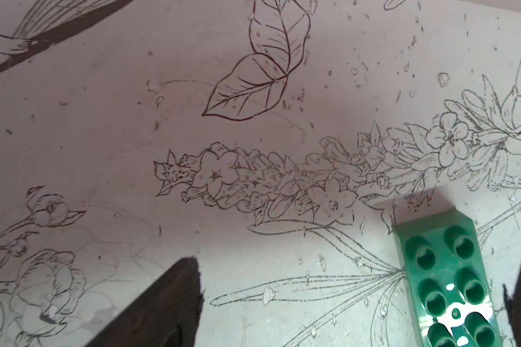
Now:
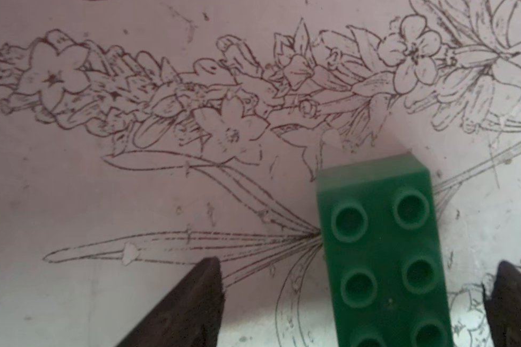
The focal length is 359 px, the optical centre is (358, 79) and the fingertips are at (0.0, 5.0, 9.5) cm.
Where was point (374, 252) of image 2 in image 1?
[444, 279]
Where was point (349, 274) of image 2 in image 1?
[430, 296]
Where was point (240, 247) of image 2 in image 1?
[343, 285]
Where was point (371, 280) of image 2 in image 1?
[444, 299]
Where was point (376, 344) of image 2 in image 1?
[450, 344]
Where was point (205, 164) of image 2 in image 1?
[316, 226]
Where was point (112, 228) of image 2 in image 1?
[256, 277]
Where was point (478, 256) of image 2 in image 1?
[509, 281]
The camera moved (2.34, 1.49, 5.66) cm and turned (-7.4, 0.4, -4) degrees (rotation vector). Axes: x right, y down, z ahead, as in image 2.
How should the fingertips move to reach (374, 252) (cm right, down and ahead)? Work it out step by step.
In image 1: (444, 279)
Lens distortion: small
With the camera's turn undone = (444, 279) rotated by (7.4, -0.4, 4) degrees = (425, 227)
Disparity in x = 425 − 374 = 51 px
Pixels from centre = 425 − 358 = 67 px
Depth = (focal length × move right − pixels from centre × move ahead) ÷ disparity = (359 × 2.34 − 67 × 5.66) ÷ 51 = (840.06 − 379.22) ÷ 51 = 460.84 ÷ 51 = 9.0 cm
Right of the camera ≈ 0.4 cm
Down from the camera ≈ 4.1 cm
Offset = (right, down, depth) − fingertips = (0.4, 4.1, 9.0) − (0.0, 5.0, 9.5) = (0.4, -0.9, -0.5) cm
Between the fingers? maybe
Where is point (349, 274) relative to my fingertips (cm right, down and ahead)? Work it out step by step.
In image 1: (430, 296)
Lens distortion: small
With the camera's turn undone = (430, 296) rotated by (7.4, -0.4, 4) degrees = (410, 241)
Disparity in x = 410 − 349 = 61 px
Pixels from centre = 410 − 358 = 52 px
Depth = (focal length × move right − pixels from centre × move ahead) ÷ disparity = (359 × 2.34 − 52 × 5.66) ÷ 61 = (840.06 − 294.32) ÷ 61 = 545.74 ÷ 61 = 8.9 cm
Right of the camera ≈ -0.2 cm
Down from the camera ≈ 4.6 cm
Offset = (right, down, depth) − fingertips = (-0.2, 4.6, 8.9) − (0.0, 5.0, 9.5) = (-0.2, -0.4, -0.6) cm
Between the fingers? yes
